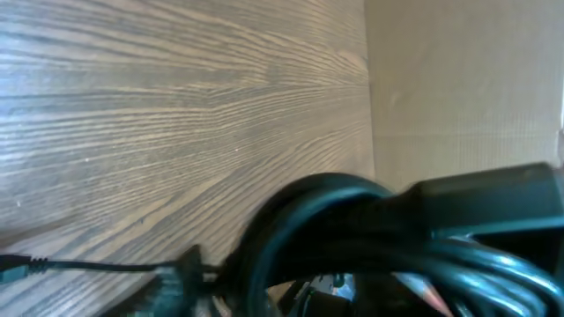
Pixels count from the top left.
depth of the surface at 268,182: 0.380 metres
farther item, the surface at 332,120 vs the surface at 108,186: The surface at 332,120
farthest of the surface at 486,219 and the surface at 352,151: The surface at 352,151
